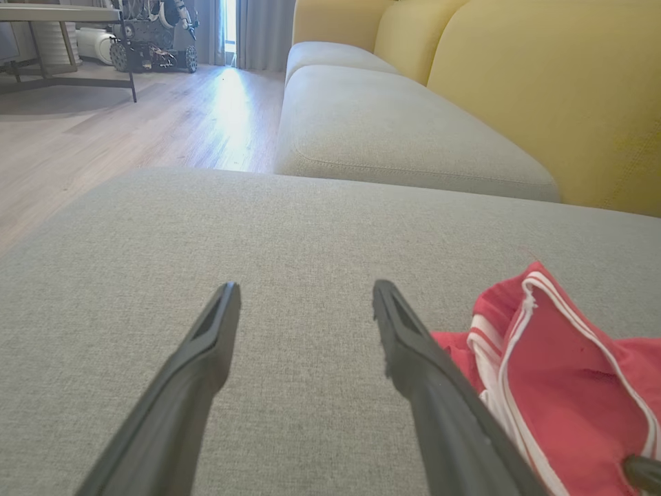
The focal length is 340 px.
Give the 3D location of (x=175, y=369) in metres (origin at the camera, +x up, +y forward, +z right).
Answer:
(-0.026, 0.068, -0.033)

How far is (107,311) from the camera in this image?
214 millimetres

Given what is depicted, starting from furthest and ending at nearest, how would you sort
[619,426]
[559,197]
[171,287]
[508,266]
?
[559,197], [508,266], [171,287], [619,426]

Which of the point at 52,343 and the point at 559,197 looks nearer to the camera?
the point at 52,343

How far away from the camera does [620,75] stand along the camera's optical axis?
2.092ft

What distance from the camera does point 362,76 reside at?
1262 millimetres

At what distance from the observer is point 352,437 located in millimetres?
172

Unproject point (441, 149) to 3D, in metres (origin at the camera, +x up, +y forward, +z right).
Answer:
(0.192, 0.678, 0.214)

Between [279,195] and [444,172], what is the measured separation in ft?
1.241

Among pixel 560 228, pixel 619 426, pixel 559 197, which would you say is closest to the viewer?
pixel 619 426

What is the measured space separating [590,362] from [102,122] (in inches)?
78.96

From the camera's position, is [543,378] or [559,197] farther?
[559,197]

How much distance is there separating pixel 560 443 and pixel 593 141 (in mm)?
716

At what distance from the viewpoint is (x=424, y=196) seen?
16.94 inches

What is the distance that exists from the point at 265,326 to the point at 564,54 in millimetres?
925

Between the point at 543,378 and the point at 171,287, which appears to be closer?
the point at 543,378

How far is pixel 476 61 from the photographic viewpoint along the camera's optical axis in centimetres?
114.5

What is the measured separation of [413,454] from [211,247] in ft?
0.696

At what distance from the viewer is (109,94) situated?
6.574 feet

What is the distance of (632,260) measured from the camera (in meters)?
0.350

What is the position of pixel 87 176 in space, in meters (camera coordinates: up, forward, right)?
(0.253, 1.116, -0.853)

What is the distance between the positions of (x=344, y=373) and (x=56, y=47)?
10.817ft

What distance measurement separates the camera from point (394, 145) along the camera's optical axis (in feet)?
2.179
